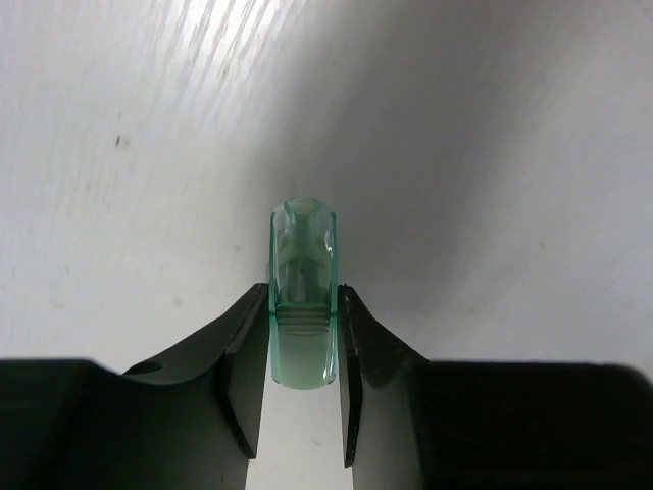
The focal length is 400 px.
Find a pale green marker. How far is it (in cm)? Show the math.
Position in the image: (302, 225)
Opposite edges: (269, 294), (336, 294)
Apparent size = 336 - 269 = 67 px
Physical size ≈ 2.2 cm
Distance from the camera = focal length · physical size / apparent size = 400 · 2.2 / 67 = 13.1 cm
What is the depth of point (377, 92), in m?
0.117
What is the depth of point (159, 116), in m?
0.124
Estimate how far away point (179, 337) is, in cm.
18.3
